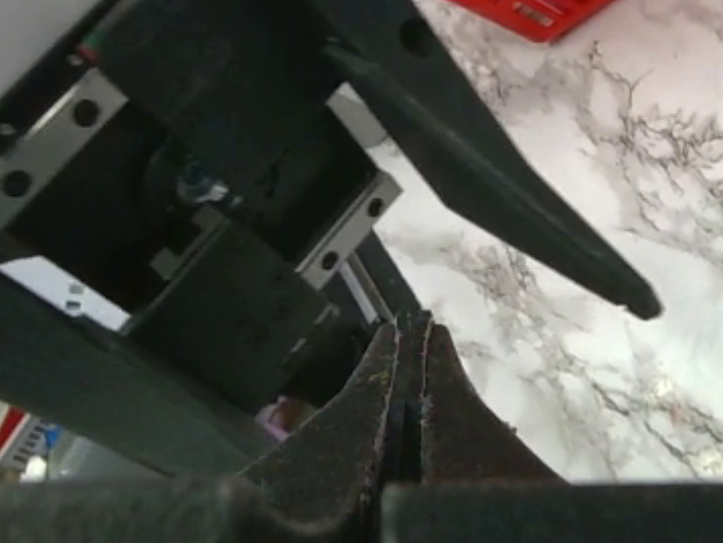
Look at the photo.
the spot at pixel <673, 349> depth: 41 cm.
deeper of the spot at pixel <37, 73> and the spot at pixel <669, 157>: The spot at pixel <669, 157>.
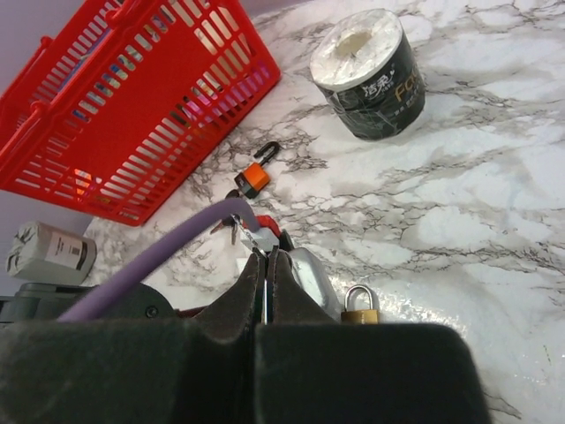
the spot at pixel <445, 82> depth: 40 cm.
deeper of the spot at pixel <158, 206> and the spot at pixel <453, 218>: The spot at pixel <158, 206>.
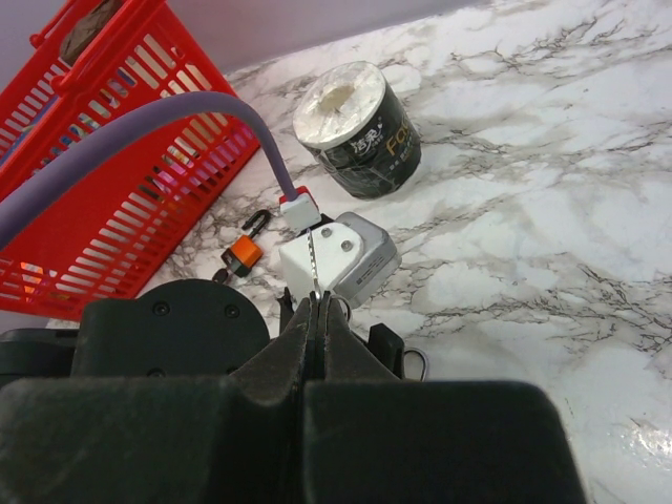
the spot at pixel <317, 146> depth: 39 cm.
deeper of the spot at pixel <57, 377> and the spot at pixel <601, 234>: The spot at pixel <601, 234>.
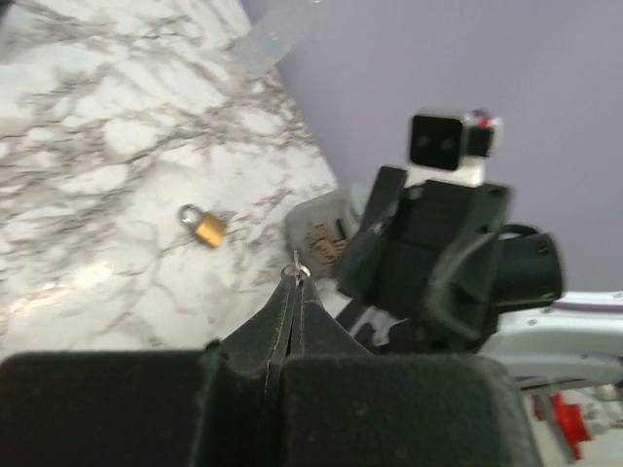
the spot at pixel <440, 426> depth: 3 cm.
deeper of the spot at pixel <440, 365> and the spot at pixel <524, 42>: The spot at pixel <524, 42>.
